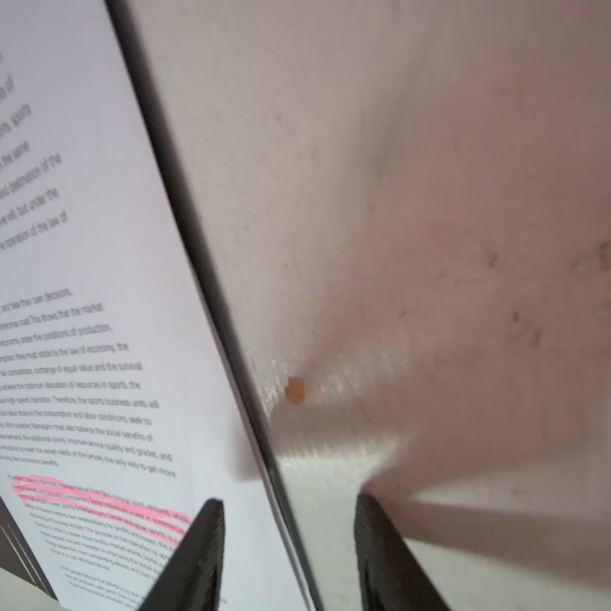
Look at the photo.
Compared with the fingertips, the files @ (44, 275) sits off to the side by 7.8 cm left.
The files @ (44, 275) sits 11.8 cm from the camera.
